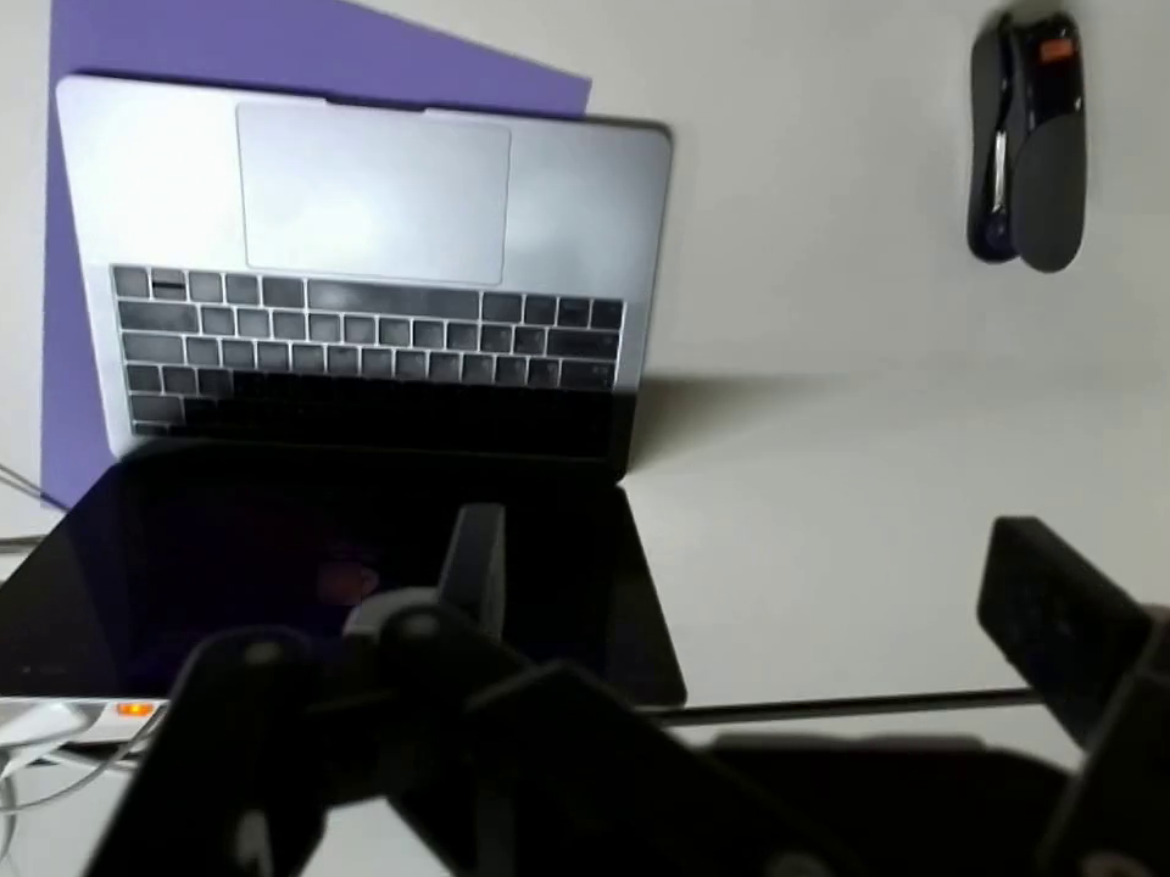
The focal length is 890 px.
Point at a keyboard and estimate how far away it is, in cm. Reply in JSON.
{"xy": [221, 330], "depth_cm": 49.3}
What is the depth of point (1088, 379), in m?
0.569
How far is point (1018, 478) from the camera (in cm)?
59.9
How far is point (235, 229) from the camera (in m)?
0.471
